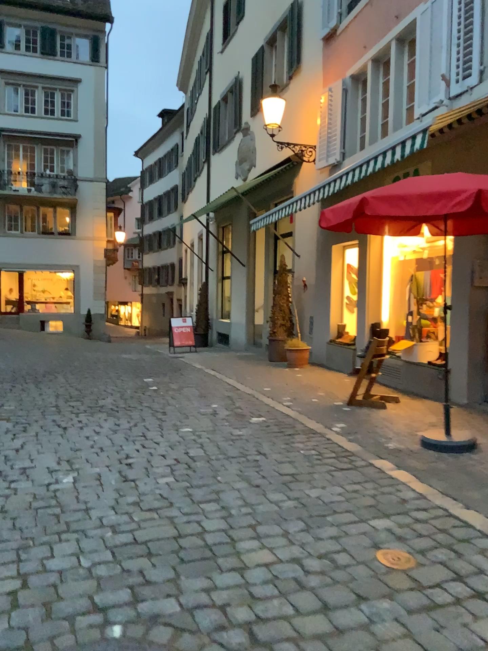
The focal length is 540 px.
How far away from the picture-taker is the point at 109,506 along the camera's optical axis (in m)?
3.08

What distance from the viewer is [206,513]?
3.02 meters

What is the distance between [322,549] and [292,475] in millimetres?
1086

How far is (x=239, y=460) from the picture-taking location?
13.3 feet

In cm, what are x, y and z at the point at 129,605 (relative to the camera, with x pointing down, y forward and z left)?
(112, 211, 44)

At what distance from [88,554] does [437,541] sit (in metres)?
1.74

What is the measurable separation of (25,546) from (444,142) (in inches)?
150

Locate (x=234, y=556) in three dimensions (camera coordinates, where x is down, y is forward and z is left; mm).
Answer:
(1121, 2533, 43)

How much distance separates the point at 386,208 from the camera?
3781 millimetres

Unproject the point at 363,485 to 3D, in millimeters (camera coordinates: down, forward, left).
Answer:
(1104, 3557, -796)

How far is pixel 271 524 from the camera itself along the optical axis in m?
2.92

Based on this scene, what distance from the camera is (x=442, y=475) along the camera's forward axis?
147 inches

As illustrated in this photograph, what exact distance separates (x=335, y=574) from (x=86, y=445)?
2544 millimetres

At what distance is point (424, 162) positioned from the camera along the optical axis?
4254 mm

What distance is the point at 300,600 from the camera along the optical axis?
2215 millimetres

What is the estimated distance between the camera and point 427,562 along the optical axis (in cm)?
258
